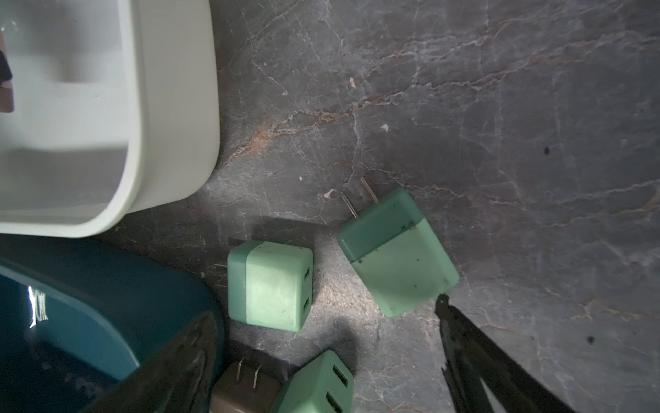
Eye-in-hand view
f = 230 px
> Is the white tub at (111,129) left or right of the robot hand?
Left for the white tub at (111,129).
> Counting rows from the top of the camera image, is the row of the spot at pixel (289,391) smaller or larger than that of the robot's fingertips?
The row number is larger for the spot at pixel (289,391).
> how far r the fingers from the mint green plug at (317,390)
That's about 5.0 cm.
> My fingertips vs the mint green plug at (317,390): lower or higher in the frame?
In the frame, the fingertips appear higher than the mint green plug at (317,390).
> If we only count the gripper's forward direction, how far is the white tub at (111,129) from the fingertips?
Estimated 12.0 cm.
